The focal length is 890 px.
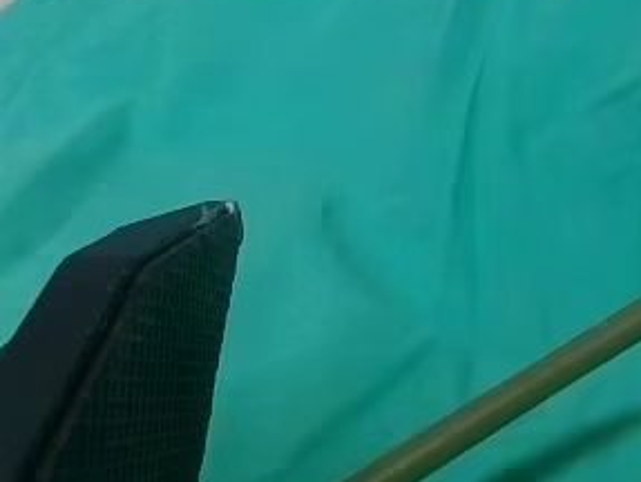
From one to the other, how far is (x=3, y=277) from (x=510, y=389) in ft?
0.350

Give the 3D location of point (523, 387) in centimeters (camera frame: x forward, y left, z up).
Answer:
(10.3, -2.4, -1.7)

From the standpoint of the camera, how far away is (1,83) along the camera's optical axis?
23.8 cm

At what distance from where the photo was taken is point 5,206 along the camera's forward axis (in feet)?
0.601

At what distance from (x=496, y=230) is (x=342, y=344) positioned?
1.26 inches

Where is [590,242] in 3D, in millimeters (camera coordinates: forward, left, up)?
(134, -42, 0)

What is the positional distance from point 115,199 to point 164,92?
0.035 metres

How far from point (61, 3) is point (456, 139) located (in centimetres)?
16.1

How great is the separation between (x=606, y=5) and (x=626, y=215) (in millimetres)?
63

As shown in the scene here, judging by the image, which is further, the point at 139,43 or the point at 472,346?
the point at 139,43

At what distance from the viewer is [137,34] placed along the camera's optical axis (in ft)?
0.773

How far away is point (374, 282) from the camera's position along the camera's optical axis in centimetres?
14.1

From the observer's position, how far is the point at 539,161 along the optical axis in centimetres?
15.1

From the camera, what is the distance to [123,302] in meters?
0.078

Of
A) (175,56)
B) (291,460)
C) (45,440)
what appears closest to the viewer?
(45,440)

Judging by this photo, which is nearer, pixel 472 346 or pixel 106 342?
pixel 106 342

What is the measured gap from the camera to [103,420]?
0.236 ft

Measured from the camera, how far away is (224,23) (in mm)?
226

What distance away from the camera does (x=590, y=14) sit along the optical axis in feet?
0.576

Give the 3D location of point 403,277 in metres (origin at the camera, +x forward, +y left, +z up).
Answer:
(0.140, -0.013, -0.006)

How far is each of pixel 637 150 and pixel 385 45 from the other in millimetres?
73

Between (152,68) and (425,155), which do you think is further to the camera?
(152,68)

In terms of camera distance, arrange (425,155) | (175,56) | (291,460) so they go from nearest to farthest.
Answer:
1. (291,460)
2. (425,155)
3. (175,56)
